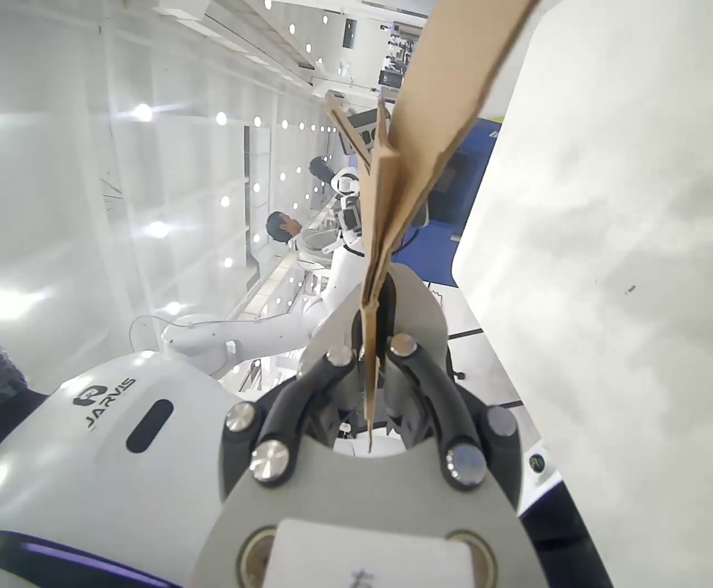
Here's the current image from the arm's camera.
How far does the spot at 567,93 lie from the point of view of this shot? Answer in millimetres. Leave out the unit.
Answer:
405
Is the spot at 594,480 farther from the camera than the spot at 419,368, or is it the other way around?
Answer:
spot at 594,480
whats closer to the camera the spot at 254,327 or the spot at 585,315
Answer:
spot at 585,315
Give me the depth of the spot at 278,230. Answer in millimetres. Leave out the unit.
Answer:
2339
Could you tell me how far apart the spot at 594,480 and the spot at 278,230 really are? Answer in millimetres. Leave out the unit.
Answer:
2392
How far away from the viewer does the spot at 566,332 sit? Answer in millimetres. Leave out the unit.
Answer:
326
